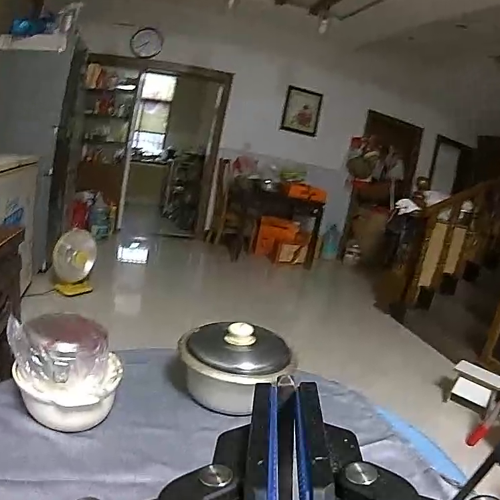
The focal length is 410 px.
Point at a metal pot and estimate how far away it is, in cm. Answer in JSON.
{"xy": [225, 356], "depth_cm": 68.4}
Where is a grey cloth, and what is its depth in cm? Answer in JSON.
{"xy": [13, 474], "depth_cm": 42.7}
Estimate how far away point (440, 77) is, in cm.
505.6
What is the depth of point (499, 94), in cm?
473.4
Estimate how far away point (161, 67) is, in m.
4.094
